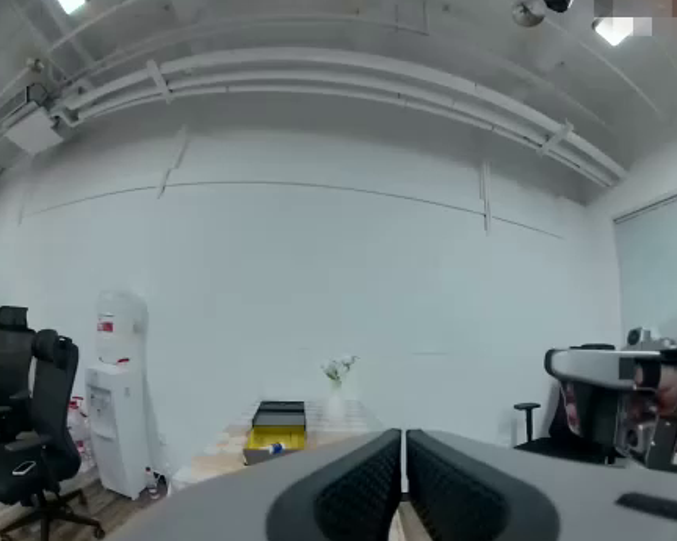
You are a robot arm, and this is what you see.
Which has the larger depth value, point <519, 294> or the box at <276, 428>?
My answer is point <519, 294>.

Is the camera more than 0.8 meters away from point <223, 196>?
Yes.

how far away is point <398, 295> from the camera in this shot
Maybe 1.48 meters.

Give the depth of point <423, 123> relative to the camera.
Roughly 1.87 meters from the viewpoint.

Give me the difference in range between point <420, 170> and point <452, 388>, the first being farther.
It's 0.43 meters deeper.

